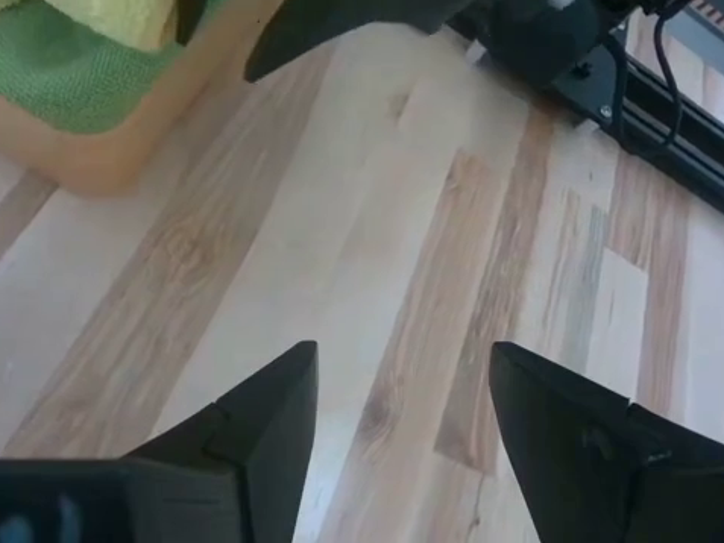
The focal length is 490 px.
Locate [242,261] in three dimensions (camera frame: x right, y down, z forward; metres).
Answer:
(-0.061, -0.005, 0.250)

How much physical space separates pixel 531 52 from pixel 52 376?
1.150 ft

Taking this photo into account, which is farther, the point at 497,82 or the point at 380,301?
the point at 497,82

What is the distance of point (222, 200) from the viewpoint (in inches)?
10.07

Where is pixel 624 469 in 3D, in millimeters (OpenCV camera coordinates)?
(33, 25, 61)

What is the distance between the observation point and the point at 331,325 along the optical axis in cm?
25.7

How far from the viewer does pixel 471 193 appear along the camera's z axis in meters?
0.32

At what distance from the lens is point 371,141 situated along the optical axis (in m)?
0.31

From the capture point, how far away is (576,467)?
0.238 ft

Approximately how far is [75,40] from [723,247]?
0.48 metres

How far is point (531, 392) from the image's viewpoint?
8.5 cm

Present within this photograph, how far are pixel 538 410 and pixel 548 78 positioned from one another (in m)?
0.34

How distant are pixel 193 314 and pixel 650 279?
322 millimetres

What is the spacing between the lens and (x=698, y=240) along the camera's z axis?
1.323ft

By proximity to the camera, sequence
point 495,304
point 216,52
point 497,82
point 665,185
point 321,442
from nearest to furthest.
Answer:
point 321,442
point 216,52
point 495,304
point 497,82
point 665,185

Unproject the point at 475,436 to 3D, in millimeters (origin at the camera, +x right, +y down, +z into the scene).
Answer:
(62, 90, 269)

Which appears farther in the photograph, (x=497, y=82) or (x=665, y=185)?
(x=665, y=185)

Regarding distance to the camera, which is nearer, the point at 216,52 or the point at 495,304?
the point at 216,52

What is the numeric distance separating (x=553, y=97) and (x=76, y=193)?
0.33 m

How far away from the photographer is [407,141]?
31.7cm

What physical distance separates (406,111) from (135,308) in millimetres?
207

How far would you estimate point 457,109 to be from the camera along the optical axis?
0.34 m

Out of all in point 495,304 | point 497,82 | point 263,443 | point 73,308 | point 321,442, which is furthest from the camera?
point 497,82
